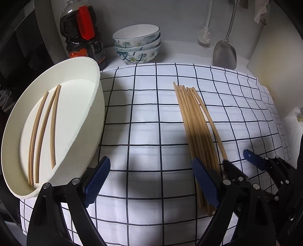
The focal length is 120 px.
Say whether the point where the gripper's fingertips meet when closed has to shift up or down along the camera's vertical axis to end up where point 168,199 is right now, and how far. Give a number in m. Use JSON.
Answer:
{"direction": "down", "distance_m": 0.063}

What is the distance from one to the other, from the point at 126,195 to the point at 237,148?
197 mm

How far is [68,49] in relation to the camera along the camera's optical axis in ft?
0.614

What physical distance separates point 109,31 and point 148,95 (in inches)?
10.10

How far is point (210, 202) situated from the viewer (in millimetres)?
66

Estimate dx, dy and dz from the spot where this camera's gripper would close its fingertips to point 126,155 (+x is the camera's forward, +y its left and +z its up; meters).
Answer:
(0.032, 0.037, -0.006)

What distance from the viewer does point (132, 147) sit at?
0.555ft

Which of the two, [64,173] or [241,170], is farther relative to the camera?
[241,170]

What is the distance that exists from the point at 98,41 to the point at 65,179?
0.978 ft

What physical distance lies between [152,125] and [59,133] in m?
0.164

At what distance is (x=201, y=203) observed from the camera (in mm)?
125

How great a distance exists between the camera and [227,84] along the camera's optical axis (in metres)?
0.240

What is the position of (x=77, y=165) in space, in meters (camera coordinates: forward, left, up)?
(0.108, 0.085, -0.044)

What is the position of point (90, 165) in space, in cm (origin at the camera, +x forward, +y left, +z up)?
(15.2, 9.3, -6.0)

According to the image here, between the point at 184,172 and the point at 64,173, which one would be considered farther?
the point at 184,172

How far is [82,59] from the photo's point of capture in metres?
0.173

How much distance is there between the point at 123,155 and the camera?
162 millimetres

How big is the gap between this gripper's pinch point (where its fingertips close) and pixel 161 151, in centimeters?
3.8

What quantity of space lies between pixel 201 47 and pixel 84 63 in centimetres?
35.2

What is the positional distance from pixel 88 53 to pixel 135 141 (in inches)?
9.44

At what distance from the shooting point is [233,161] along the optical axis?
0.153m

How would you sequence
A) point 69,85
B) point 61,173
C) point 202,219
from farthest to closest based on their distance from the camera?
1. point 69,85
2. point 202,219
3. point 61,173

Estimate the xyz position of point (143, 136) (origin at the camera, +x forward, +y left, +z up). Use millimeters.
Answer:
(177, 13, -16)

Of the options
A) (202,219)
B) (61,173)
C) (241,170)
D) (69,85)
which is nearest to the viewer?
(61,173)

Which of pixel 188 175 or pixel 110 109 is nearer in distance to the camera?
pixel 188 175

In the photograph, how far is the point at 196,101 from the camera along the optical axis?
0.686 feet

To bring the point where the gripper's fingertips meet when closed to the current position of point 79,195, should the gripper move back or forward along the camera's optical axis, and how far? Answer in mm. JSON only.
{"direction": "back", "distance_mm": 75}
